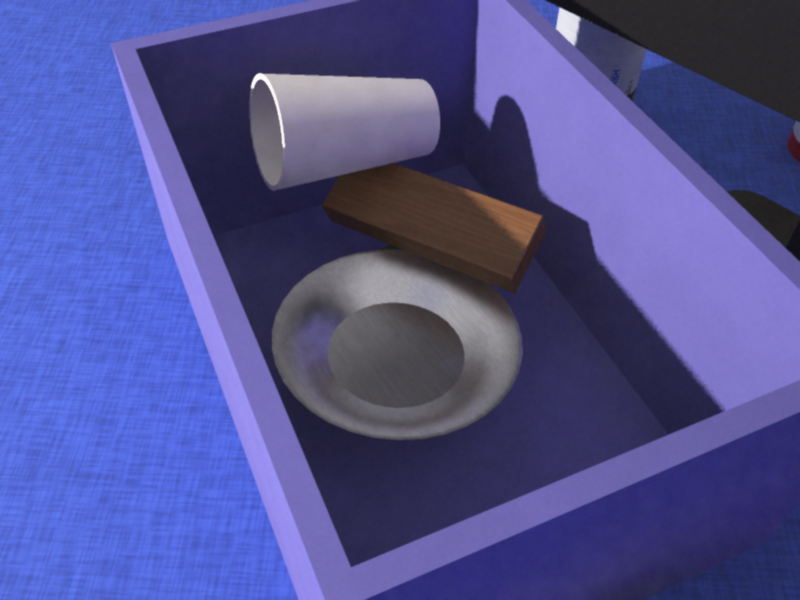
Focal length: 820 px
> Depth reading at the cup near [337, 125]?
49.6 cm.
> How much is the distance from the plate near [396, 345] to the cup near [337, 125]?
13.9 cm.
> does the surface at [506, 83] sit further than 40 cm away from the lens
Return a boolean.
True
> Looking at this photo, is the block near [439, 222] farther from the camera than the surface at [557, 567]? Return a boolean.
True
